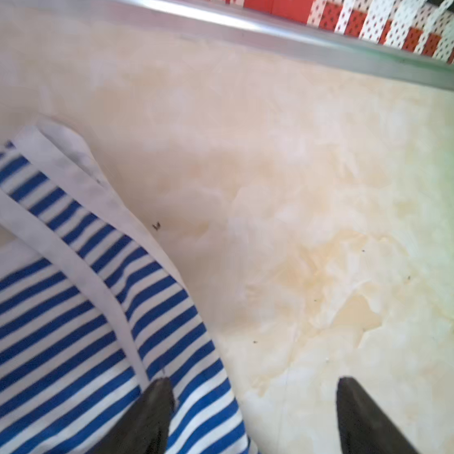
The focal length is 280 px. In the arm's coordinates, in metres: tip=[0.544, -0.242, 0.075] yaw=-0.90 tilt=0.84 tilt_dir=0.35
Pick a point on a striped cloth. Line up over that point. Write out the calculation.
Striped cloth: at (6, 365)
Spot straight below the gripper: (215, 377)
Error right in the image ≈ -0.092 m
Error up in the image ≈ 0.008 m
Image right, in the arm's axes = (cos(yaw), sin(yaw)) = (cos(-0.90), sin(-0.90)) = (0.622, -0.783)
Image up, in the arm's axes = (-sin(yaw), cos(yaw)) = (0.783, 0.622)
Move = error right × image right + error up × image up = -0.092 × (0.622, -0.783) + 0.008 × (0.783, 0.622) = (-0.051, 0.077) m
Goal = tip + move = (0.544, -0.242) + (-0.051, 0.077) = (0.493, -0.165) m
Length of the move = √((-0.051)² + 0.077²) = 0.092 m
Lined up already (within 0.02 m)? 0.092 ≥ 0.02, so no
